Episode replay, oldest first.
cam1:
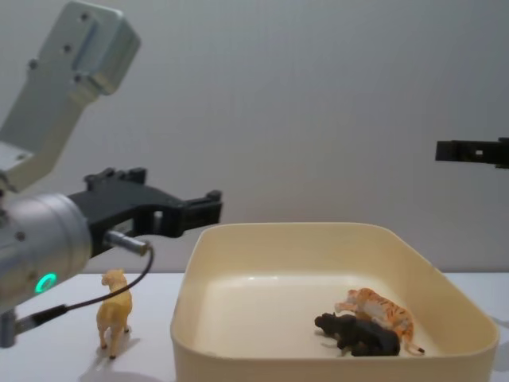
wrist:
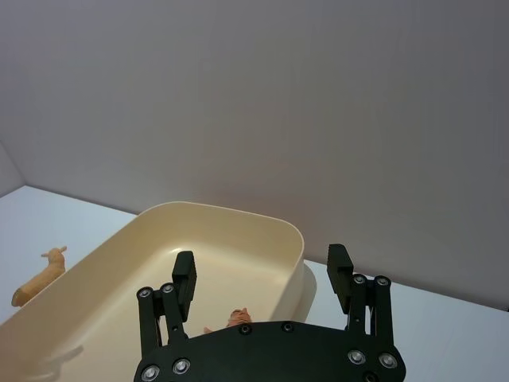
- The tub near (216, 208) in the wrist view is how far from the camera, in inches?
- 17 inches or so.
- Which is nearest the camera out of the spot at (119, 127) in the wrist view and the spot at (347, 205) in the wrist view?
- It looks like the spot at (347, 205) in the wrist view is nearer.
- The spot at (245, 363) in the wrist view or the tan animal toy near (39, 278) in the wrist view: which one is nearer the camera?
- That would be the spot at (245, 363) in the wrist view.
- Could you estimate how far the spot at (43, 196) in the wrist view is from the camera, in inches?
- Its depth is about 27 inches.
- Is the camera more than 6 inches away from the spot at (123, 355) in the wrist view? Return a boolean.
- True
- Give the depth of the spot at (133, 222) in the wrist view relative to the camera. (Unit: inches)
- About 17 inches.
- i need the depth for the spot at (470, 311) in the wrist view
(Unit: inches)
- Somewhere near 13 inches.
